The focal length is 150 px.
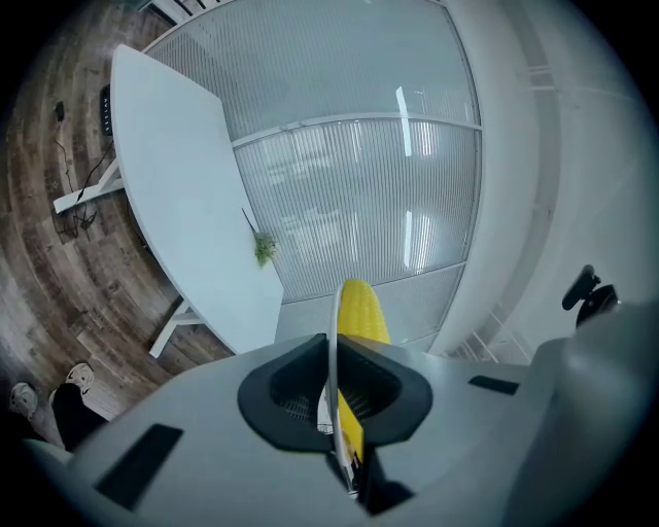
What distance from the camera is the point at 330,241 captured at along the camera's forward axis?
942mm

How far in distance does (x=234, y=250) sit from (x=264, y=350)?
23.52 inches

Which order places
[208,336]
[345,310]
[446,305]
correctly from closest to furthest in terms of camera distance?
[345,310] < [208,336] < [446,305]

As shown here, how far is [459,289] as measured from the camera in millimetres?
1351

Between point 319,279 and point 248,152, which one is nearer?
point 248,152

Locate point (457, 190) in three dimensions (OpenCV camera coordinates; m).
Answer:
(0.875, -0.495, 0.842)

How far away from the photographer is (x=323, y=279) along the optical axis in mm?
1087

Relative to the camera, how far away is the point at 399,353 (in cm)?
7.1

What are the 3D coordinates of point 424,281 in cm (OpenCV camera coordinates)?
(81.6, 16.8, 122.9)

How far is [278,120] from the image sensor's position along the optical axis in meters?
0.572

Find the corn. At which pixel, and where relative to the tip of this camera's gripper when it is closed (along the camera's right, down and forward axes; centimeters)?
(363,308), offset (2.0, -1.5, 1.6)

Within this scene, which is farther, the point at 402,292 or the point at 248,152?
the point at 402,292

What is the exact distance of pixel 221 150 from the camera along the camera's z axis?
1.625 feet

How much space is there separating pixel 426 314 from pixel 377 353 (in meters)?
1.838

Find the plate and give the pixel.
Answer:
(335, 330)

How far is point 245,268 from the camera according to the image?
62.0 cm

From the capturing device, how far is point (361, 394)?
74 millimetres

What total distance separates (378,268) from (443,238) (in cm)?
56.3

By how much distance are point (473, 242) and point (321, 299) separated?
1.373 meters
